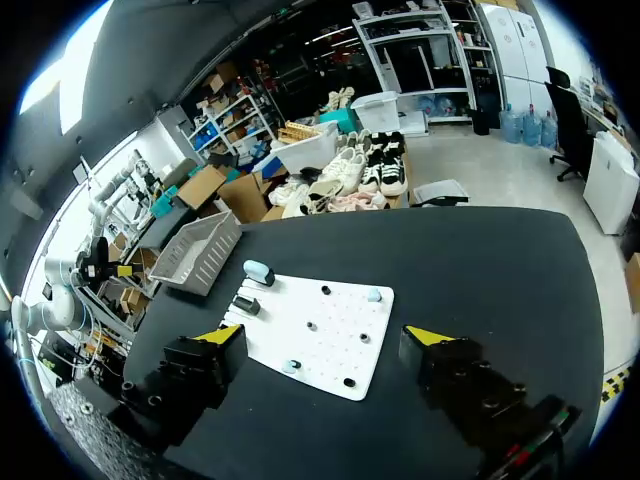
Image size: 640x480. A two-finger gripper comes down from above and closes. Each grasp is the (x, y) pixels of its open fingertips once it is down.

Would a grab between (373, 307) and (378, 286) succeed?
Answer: Yes

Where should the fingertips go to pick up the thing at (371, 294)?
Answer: [[354, 294], [397, 297]]

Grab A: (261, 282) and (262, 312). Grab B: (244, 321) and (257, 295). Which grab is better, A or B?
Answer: B

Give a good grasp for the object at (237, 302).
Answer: [[242, 324], [256, 292]]

